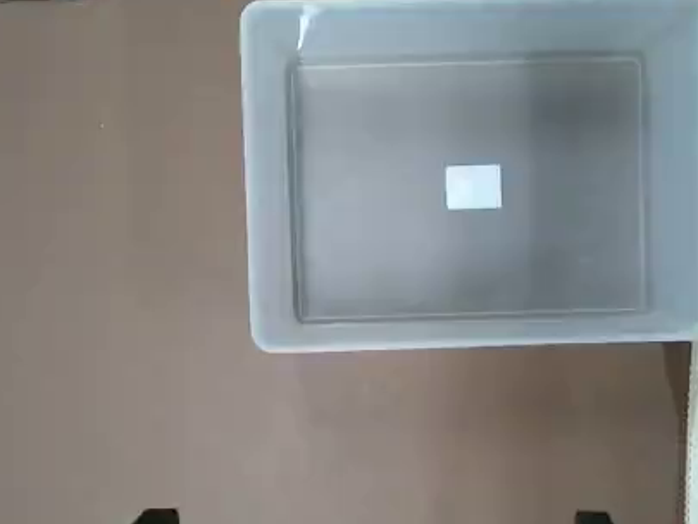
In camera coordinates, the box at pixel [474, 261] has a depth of 56 cm.
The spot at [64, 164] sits 59 cm from the camera.
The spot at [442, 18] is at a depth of 49 cm.
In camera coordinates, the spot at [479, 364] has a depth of 55 cm.
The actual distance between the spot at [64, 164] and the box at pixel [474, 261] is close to 35 cm.
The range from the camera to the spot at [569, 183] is 55 cm.
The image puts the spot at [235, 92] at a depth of 58 cm.
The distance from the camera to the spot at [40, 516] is 59 cm.
